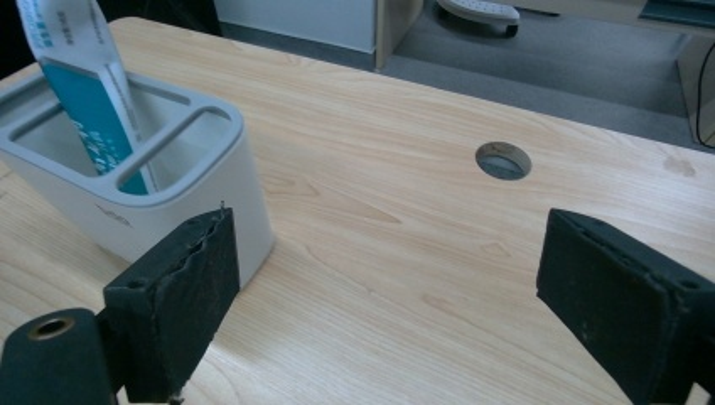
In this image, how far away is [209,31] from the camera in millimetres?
1388

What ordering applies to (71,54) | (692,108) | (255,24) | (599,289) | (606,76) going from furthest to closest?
(255,24) → (606,76) → (692,108) → (71,54) → (599,289)

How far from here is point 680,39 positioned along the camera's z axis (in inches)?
63.73

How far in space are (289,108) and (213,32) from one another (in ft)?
4.16

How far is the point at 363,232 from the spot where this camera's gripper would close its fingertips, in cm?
17.2

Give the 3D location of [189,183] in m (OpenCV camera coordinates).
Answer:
(-0.075, -0.009, 0.164)

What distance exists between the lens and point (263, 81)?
41.4 centimetres

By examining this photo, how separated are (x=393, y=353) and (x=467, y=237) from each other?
10.6 cm

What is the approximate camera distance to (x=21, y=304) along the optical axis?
0.821 feet

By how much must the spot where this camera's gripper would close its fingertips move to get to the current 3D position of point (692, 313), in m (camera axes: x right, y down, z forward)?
(0.045, 0.011, -0.054)

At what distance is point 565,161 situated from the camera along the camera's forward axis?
331 mm

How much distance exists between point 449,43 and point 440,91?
138.9cm

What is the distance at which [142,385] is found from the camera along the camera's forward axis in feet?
0.21

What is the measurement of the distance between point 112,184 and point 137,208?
0.02 metres

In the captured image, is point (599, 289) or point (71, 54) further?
point (71, 54)

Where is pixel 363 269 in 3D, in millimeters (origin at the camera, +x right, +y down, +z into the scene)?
(5, 48, 263)

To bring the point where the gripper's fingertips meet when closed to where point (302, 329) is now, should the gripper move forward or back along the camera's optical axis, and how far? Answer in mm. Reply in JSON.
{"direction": "forward", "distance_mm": 124}

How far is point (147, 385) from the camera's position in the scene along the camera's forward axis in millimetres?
63

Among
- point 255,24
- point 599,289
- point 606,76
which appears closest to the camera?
point 599,289

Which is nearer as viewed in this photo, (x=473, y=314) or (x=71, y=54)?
(x=71, y=54)

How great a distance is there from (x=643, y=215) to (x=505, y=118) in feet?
0.48

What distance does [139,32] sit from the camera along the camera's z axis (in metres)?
0.49

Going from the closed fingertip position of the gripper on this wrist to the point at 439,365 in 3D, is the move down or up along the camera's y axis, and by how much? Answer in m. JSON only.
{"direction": "down", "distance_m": 0.093}

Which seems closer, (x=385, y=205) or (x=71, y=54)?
(x=71, y=54)

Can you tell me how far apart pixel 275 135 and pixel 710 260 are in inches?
14.38

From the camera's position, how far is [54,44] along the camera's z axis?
186mm

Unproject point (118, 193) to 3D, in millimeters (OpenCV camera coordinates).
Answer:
(-105, -4, 161)
